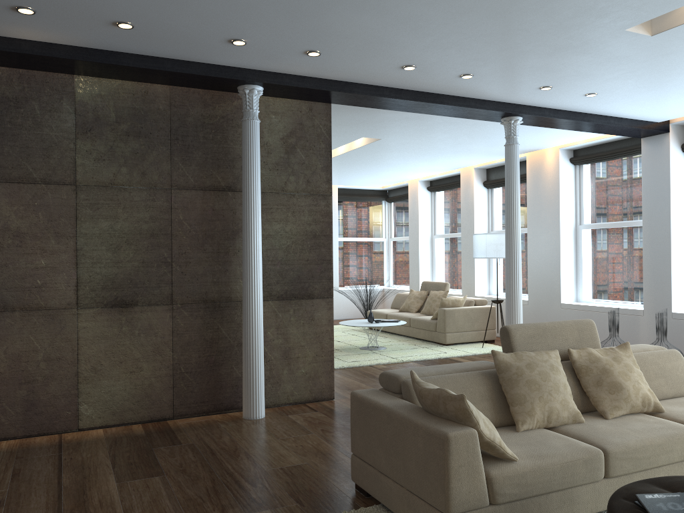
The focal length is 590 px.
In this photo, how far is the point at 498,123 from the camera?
7.16m

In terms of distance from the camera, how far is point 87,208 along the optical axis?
4.86m

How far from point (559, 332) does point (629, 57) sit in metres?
2.48

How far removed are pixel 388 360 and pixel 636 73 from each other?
447cm

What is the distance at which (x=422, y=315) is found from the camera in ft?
33.4

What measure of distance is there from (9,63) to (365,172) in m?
7.32

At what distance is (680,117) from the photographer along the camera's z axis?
22.8 ft

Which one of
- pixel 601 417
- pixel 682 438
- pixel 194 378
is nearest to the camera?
pixel 682 438

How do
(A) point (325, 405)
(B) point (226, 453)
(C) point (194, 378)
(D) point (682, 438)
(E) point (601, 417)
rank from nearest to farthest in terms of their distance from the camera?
(D) point (682, 438)
(E) point (601, 417)
(B) point (226, 453)
(C) point (194, 378)
(A) point (325, 405)

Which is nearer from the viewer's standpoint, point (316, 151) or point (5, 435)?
point (5, 435)

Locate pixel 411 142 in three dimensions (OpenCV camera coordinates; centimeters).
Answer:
(97, -160, 830)

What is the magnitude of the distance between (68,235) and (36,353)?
0.96m

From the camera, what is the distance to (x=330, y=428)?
4.83 metres

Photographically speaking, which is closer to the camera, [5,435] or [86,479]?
[86,479]

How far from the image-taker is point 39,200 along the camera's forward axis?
4708 mm

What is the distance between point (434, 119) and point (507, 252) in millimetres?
1786

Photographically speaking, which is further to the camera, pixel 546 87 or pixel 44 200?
pixel 546 87

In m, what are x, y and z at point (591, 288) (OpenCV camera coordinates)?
(3.71, 0.47, 8.81)

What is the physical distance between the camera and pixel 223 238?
5.34m

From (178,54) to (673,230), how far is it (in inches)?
242

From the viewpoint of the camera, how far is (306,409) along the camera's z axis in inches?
215

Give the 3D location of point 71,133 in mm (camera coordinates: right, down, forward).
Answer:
(-2198, -995, 4807)

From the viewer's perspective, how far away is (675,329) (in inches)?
285
